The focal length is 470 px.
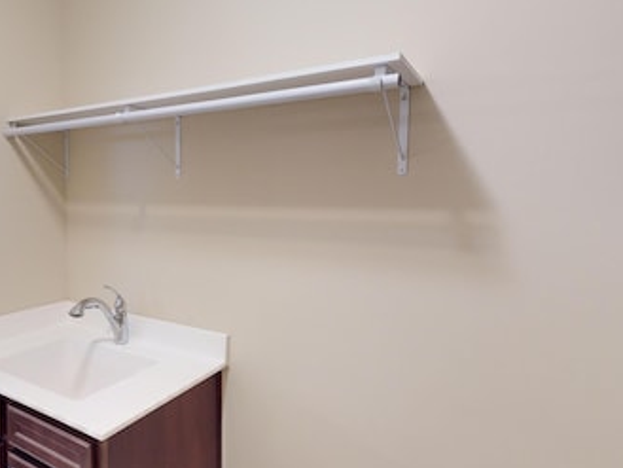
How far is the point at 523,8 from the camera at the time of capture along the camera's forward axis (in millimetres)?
1330

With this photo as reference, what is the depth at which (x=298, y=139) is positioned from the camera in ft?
5.21

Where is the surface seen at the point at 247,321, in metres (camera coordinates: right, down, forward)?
(-0.25, 0.32, 1.71)

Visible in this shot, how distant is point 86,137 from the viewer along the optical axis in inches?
75.8

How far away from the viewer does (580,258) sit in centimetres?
134

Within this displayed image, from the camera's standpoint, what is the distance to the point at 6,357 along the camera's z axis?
165cm

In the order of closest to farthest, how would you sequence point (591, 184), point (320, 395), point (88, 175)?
point (591, 184) < point (320, 395) < point (88, 175)

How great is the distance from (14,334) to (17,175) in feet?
2.27

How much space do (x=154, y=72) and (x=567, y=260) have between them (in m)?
1.50

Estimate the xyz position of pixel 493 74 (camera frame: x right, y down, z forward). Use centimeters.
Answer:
(46, -43, 137)

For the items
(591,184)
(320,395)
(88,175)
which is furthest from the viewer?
(88,175)

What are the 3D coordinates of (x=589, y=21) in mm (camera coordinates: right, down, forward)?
(637, -513, 1282)

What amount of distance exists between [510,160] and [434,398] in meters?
0.70

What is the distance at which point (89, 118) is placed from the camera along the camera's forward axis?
1690 millimetres

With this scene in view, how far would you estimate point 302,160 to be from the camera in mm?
1589

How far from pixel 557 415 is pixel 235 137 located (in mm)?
1228

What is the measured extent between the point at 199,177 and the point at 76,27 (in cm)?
99

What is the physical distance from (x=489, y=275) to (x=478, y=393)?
0.33 m

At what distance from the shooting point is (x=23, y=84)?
179cm

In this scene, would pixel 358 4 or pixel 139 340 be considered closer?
pixel 358 4

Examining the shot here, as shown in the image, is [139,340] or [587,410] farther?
[139,340]

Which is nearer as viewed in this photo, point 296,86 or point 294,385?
point 296,86

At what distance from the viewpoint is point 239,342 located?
173 cm
